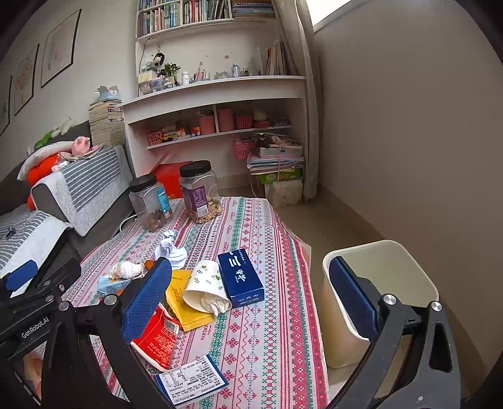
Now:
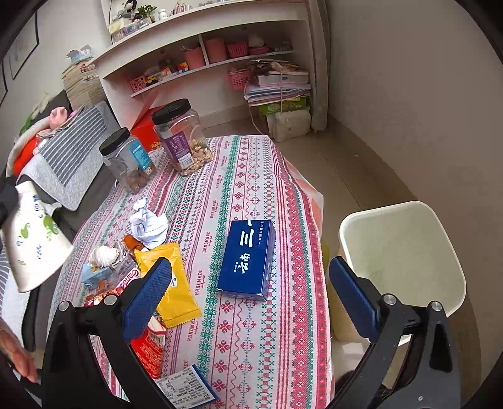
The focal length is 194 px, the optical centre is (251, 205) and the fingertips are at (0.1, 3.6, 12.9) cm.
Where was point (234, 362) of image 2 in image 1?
[242, 355]
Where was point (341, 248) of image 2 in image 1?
[326, 278]
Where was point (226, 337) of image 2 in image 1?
[236, 335]
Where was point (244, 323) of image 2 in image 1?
[250, 324]
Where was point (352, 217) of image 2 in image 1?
[335, 253]
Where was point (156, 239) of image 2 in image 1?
[177, 264]
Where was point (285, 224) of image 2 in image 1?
[281, 259]
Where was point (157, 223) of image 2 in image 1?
[179, 252]
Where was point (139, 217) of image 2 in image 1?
[168, 242]
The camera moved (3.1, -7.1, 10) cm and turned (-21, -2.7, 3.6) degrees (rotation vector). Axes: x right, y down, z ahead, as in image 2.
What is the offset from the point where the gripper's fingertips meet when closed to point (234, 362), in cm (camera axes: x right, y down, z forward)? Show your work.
Same point in image 1: (242, 355)
Lens distortion: too large to triangulate
Estimated depth ≈ 18.0 cm
Right of the camera ≈ -2.1 cm
Down from the camera ≈ 19.4 cm
From the fingertips = (right, down, depth) - fingertips = (-2.1, 19.4, 18.0) - (0.1, 3.6, 12.9) = (-2.2, 15.8, 5.1) cm
Between the fingers? no
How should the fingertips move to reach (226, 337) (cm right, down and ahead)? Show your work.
Same point in image 1: (236, 335)
Lens distortion: large, but it mostly cancels out here
Without the rotation = (236, 335) rotated by (21, 2.7, -3.6) degrees = (252, 249)
Shift in y = 249 - 337 = -88 px
Pixels from centre = 249 - 205 = 44 px
Depth = (focal length · move down - pixels from centre · move ahead) / shift = (194 · (-7.1) - 44 · 10) / (-88) = (-1377.4 - 440) / (-88) = -1817.4 / (-88) = 20.7 cm
Right of the camera ≈ -3.2 cm
Down from the camera ≈ 17.0 cm
From the fingertips = (right, down, depth) - fingertips = (-3.2, 17.0, 20.7) - (0.1, 3.6, 12.9) = (-3.3, 13.4, 7.8) cm
Between the fingers? no
